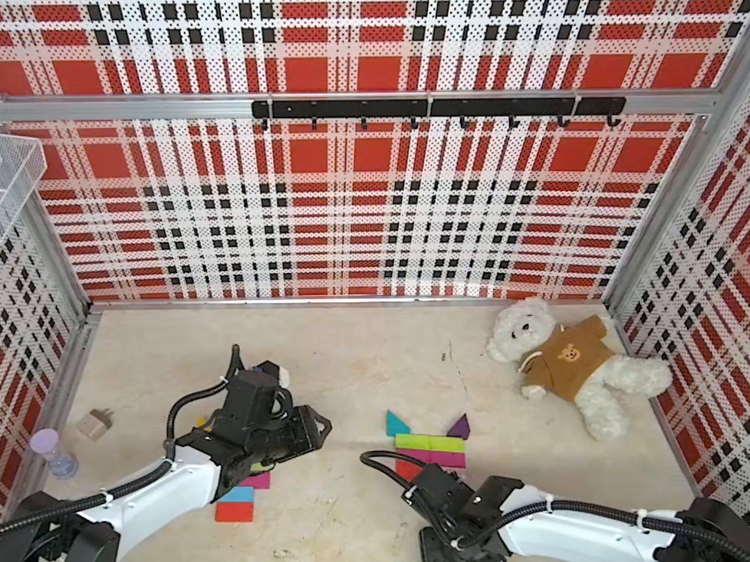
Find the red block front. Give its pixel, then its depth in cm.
(224, 512), 92.8 cm
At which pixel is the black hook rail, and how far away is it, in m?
(263, 111), 0.899 m
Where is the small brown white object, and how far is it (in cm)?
(95, 424), 101.3 cm
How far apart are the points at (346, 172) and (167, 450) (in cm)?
65.3
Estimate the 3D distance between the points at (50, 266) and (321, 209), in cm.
56.2
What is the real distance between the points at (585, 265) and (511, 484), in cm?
75.3
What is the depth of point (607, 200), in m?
1.090
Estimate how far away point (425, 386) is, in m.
1.088
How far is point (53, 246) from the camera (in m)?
1.123
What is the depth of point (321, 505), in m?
0.939
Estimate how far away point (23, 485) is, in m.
1.022
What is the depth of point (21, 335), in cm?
105.8
